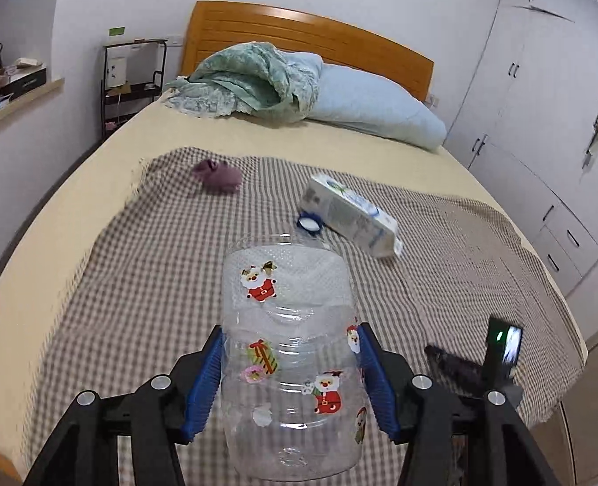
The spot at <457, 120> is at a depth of 193.4 centimeters.
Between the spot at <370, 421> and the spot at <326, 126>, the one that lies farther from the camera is the spot at <326, 126>.
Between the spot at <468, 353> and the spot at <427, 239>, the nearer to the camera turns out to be the spot at <468, 353>.
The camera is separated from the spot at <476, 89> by 166.7 centimeters.
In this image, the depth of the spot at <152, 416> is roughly 5.6 centimeters.
